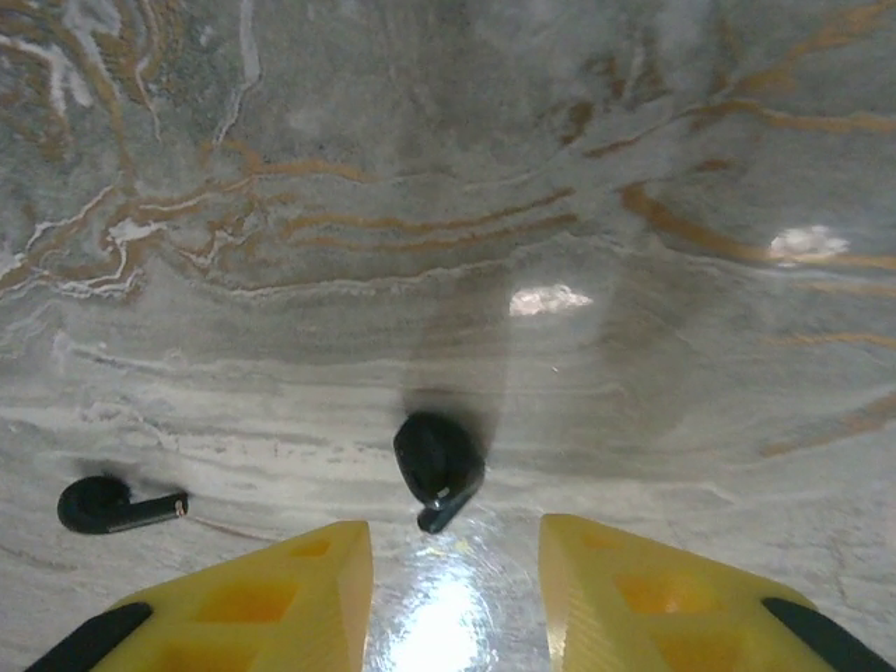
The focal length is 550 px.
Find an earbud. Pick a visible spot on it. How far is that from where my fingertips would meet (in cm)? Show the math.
Where the fingertips would meet: at (456, 543), depth ≈ 9.3 cm
Earbud: at (94, 504), depth ≈ 13.4 cm
Forward = object depth - fingertip depth = 13.4 - 9.3 = 4.1 cm
Right of the fingertips ≈ -8.9 cm
Down from the fingertips ≈ 0.6 cm
Straight-line distance = sqrt(forward^2 + right^2 + down^2) = sqrt(4.1^2 + (-8.9)^2 + 0.6^2) = 9.8 cm
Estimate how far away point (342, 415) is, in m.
0.105
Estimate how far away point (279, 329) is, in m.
0.095
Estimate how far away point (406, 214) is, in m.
0.076
